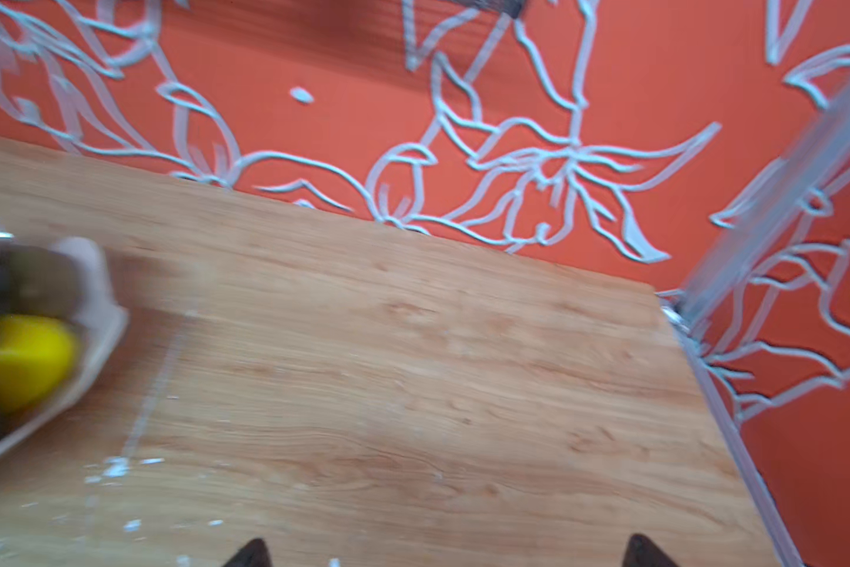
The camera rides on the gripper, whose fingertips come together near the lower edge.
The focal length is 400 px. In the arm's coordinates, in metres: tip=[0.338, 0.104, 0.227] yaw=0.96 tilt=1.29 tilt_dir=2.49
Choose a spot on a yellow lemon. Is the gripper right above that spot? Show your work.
Yellow lemon: pixel (27, 359)
Spot straight below the gripper: below the image
Gap right in the image ≈ -0.264 m
Gap up in the image ≈ 0.141 m
Image right, in the arm's axes = (cos(yaw), sin(yaw)) = (cos(0.96), sin(0.96)) = (0.574, 0.819)
Image up, in the arm's axes = (-sin(yaw), cos(yaw)) = (-0.819, 0.574)
Move = gap right × image right + gap up × image up = -0.264 × (0.574, 0.819) + 0.141 × (-0.819, 0.574) = (-0.267, -0.135) m
Goal = tip + move = (0.338, 0.104) + (-0.267, -0.135) = (0.071, -0.031) m
Length of the move = √((-0.267)² + (-0.135)²) = 0.299 m
Lined up (within 0.02 m)? 0.299 ≥ 0.02, so no
